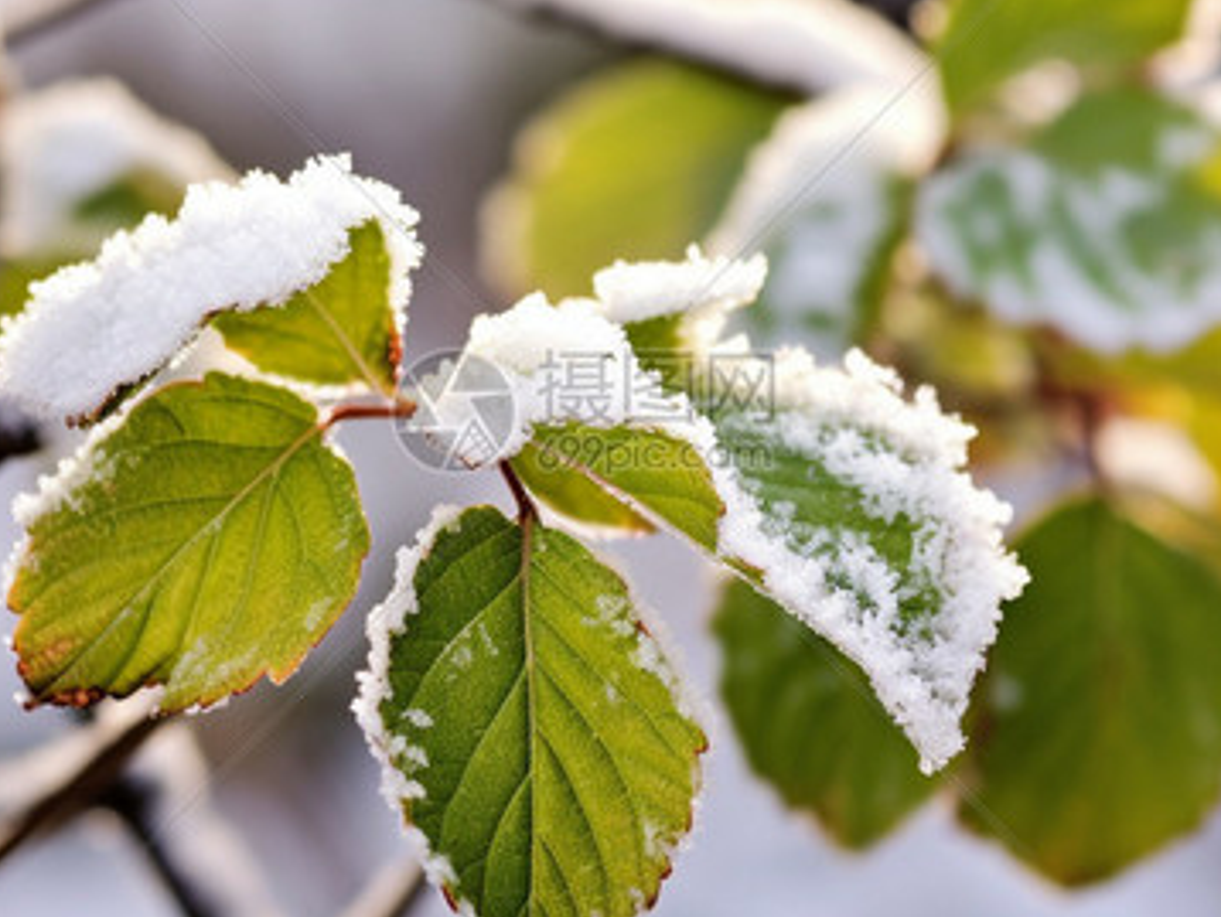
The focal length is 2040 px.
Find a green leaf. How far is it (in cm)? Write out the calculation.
Location: (868, 533)
Endpoints: (769, 363), (960, 744)
Size in pixels = √((960 − 769)² + (744 − 363)²) = 426 px
Physical size ≈ 3.3 cm
Distance from the camera = focal length × physical size ÷ size in pixels = 2040 × 3.3 ÷ 426 = 15.8 cm
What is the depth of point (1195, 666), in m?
0.25
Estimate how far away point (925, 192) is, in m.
0.26
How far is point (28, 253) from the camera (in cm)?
26.9
